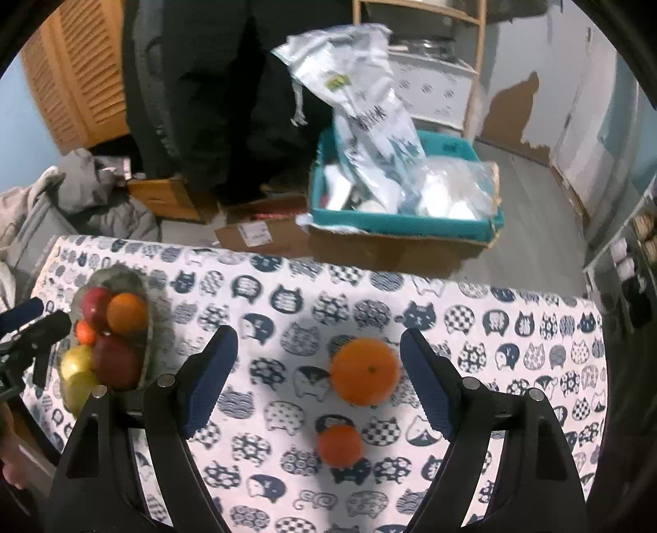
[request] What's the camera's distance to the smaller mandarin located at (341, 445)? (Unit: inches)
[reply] 7.2 inches.
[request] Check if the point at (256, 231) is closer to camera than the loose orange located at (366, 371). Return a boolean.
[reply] False
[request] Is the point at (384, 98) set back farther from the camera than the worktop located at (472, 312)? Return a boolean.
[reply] True
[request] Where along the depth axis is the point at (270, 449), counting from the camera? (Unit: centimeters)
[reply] 20.7 centimeters.
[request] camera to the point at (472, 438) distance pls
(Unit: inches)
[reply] 1.9 inches.
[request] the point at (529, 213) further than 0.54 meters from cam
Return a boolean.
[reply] True
